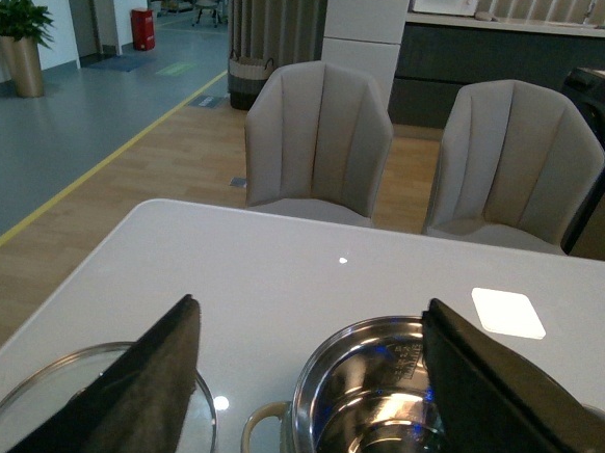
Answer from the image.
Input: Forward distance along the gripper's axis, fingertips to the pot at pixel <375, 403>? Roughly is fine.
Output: 18 cm
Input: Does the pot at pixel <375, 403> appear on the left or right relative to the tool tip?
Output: Right
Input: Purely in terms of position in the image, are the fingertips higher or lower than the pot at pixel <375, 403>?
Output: Higher
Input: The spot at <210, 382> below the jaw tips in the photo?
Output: Yes
